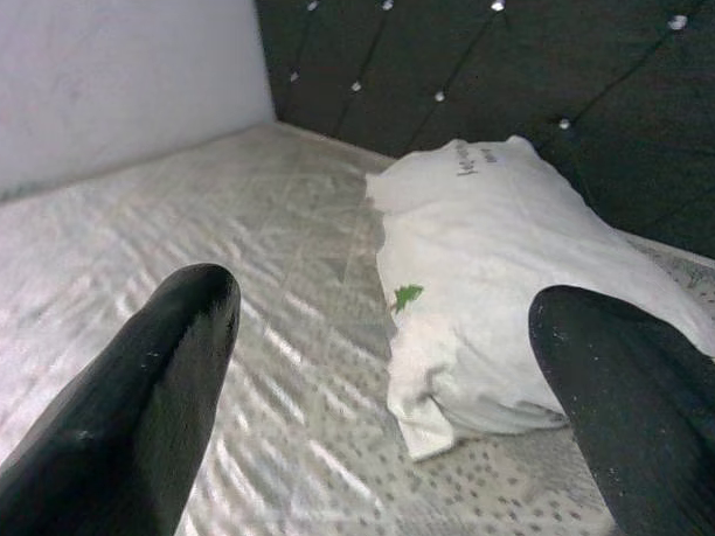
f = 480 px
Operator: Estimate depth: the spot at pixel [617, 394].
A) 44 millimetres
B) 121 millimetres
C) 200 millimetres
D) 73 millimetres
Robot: D
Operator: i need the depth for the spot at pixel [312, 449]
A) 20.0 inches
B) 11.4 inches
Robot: A
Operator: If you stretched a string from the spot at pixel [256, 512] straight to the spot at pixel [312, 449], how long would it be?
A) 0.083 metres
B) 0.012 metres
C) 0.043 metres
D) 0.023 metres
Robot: A
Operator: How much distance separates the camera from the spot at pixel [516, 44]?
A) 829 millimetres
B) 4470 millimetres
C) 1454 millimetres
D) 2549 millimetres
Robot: A
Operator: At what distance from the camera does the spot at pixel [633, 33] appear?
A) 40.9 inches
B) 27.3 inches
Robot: B
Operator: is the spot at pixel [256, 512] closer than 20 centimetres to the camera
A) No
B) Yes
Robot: A
